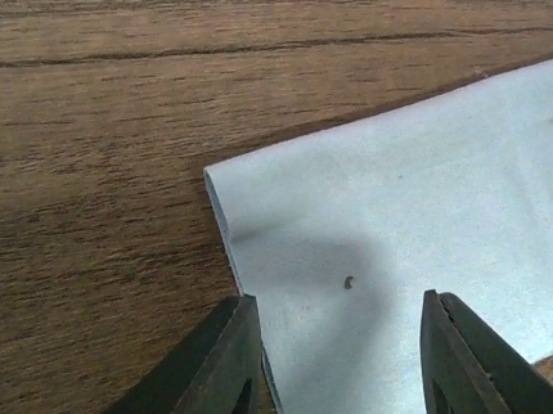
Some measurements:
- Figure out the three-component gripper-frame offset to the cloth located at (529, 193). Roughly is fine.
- right: 0.05 m / up: 0.01 m / forward: 0.04 m
